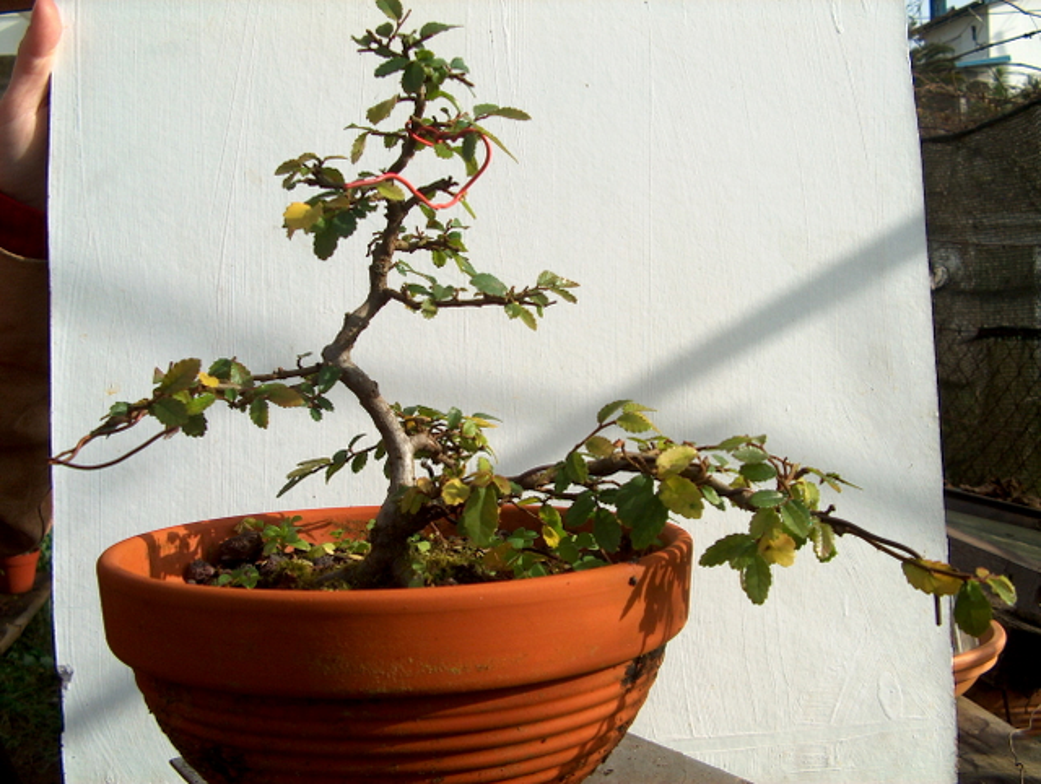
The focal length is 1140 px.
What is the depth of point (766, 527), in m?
0.40
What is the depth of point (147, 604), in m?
0.41
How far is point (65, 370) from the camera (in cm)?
65.1
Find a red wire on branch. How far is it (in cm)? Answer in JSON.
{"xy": [431, 143], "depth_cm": 43.9}
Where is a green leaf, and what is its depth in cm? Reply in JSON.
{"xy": [641, 509], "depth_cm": 41.2}
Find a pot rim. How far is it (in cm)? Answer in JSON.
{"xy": [381, 620], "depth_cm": 38.4}
